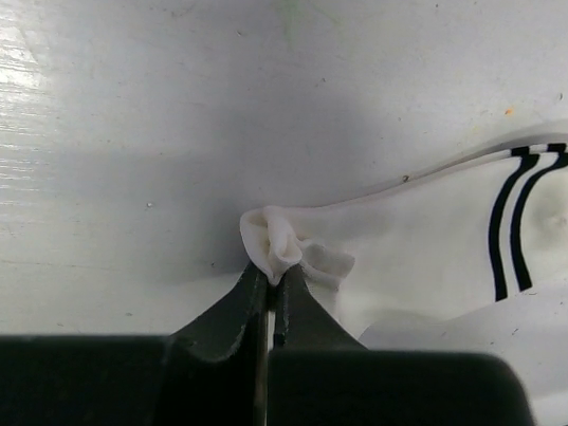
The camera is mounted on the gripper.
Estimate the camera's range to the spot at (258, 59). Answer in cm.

~10.9 centimetres

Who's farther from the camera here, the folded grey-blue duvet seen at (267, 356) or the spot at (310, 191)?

I can't see the folded grey-blue duvet here.

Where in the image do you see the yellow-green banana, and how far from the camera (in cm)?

I'd need a view that shows the yellow-green banana, and this one doesn't.

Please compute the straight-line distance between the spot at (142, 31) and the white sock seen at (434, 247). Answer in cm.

~14.0 centimetres

